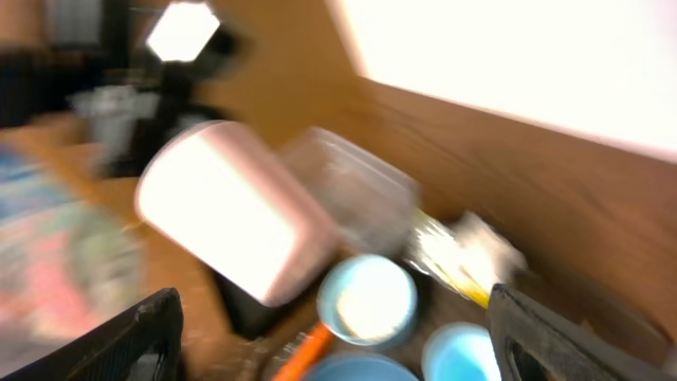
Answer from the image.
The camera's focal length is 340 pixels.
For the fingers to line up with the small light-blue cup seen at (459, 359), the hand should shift 12.3cm right.
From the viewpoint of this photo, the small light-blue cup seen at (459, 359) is 33.9cm away.
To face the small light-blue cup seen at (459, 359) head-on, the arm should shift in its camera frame down.
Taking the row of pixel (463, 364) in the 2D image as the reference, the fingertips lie above it.
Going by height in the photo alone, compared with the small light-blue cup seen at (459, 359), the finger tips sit higher.
